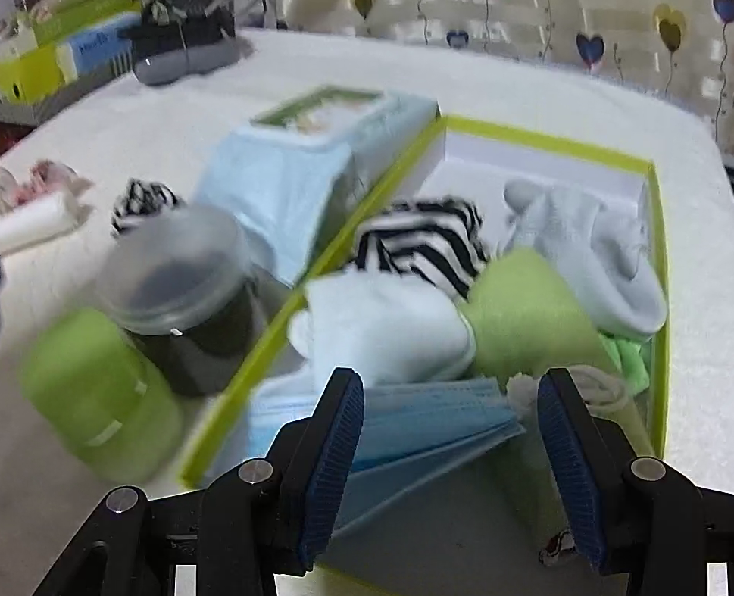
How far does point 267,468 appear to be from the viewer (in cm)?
8.6

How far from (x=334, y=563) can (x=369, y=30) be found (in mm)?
731

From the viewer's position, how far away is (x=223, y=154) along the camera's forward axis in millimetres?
233

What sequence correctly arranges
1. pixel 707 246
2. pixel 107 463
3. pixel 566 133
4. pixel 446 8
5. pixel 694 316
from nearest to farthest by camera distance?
pixel 107 463, pixel 694 316, pixel 707 246, pixel 566 133, pixel 446 8

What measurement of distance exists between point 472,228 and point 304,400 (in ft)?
0.33

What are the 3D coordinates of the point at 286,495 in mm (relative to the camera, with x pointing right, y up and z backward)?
(-16, -36, -80)

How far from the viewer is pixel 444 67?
464 mm

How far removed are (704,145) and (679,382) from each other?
29.9 cm

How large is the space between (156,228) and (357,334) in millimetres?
112

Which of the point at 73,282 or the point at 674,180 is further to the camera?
the point at 674,180

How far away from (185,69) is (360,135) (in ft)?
1.33

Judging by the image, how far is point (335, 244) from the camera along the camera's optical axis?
220 millimetres

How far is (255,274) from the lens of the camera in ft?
0.69

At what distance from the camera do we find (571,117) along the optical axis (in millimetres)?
374

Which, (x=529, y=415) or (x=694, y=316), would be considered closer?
(x=529, y=415)

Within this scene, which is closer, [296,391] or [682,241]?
[296,391]

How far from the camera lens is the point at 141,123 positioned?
1.411 feet

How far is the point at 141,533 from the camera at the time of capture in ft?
0.23

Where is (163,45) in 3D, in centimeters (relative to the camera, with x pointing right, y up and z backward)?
(-26.7, 30.1, -48.0)

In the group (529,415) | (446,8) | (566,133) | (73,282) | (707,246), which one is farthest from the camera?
(446,8)

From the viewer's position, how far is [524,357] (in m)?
0.15

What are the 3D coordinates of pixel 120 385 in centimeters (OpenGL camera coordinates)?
(-9.1, -3.3, -15.1)

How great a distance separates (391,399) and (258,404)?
0.138ft
